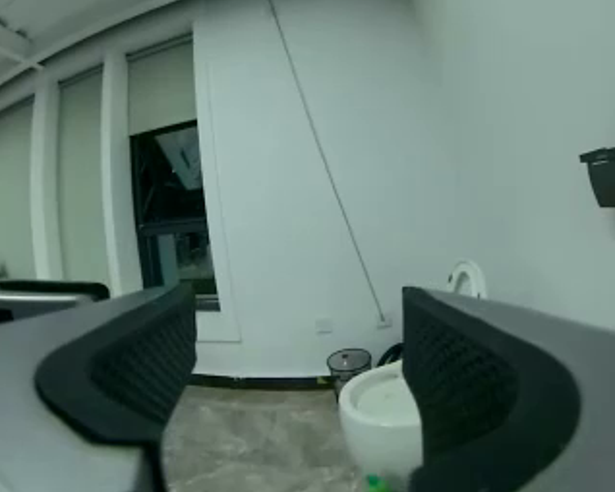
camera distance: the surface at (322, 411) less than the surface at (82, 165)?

Yes.

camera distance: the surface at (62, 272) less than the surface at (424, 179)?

No.

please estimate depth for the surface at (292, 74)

I'd say 1.57 m.

